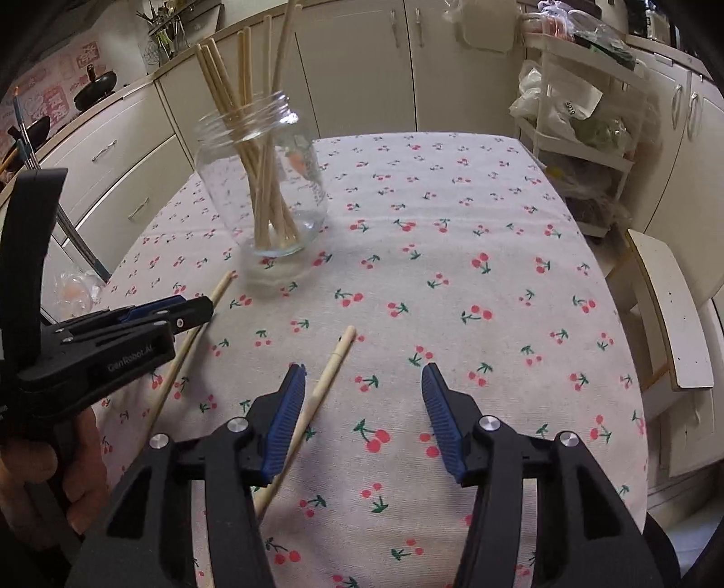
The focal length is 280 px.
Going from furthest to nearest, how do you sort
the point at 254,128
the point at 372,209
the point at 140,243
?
the point at 140,243 > the point at 372,209 > the point at 254,128

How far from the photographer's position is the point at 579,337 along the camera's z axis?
13.0cm

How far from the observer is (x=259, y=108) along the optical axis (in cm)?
12.5

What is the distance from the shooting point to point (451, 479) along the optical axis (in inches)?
4.06

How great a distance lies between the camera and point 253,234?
189 millimetres

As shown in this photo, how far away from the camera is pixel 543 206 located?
0.663 ft

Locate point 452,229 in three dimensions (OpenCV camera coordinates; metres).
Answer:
(0.068, -0.057, 0.201)

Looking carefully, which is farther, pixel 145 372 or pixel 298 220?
pixel 298 220

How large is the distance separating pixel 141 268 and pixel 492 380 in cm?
34.7

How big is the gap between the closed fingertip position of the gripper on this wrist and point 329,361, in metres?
0.030

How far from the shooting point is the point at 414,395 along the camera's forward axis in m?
0.132

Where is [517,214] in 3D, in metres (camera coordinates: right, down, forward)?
(0.130, -0.075, 0.202)

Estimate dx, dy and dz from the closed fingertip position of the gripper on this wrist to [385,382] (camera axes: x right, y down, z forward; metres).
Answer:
(0.010, 0.004, 0.011)

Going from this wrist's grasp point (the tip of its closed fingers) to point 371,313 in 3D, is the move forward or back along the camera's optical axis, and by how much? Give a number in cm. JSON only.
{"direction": "forward", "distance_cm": 3.8}

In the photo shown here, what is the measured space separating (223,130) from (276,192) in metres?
0.057

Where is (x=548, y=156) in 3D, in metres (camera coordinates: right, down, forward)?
(0.552, -0.439, 0.613)

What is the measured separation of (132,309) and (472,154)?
35.8 centimetres

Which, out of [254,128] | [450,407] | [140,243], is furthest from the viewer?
[140,243]

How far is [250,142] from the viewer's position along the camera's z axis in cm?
13.4

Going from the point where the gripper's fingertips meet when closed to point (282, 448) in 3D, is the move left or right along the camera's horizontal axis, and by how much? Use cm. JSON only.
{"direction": "left", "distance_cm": 2.8}

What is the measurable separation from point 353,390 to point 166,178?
4.669 ft

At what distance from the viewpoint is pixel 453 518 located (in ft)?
0.298

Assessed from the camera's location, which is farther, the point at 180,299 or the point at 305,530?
the point at 180,299

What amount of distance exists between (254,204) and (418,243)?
0.386ft

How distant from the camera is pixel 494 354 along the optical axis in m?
0.138

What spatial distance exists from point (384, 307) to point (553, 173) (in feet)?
2.706

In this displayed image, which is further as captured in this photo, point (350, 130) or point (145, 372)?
point (350, 130)
